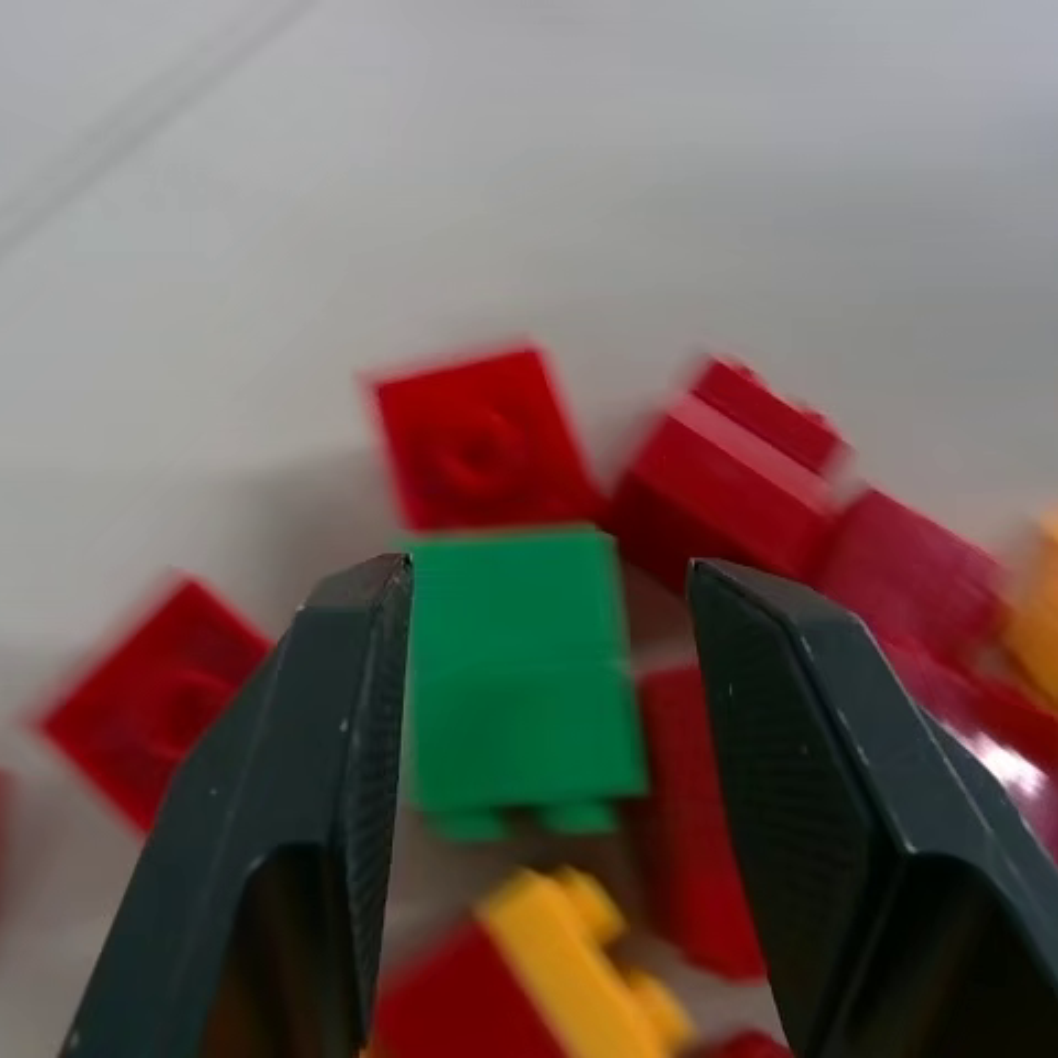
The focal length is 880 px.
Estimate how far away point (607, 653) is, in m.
0.13
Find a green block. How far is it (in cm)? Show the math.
Pixel: (525, 721)
Opposite edges: (516, 535), (530, 808)
Size in pixels = sqrt((530 - 516)^2 + (808 - 535)^2) = 273 px
Real size ≈ 4.1 cm
Distance from the camera = focal length * real size / size in pixels = 880 * 4.1 / 273 = 13.2 cm
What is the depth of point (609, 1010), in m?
0.11
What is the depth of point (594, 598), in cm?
13.3
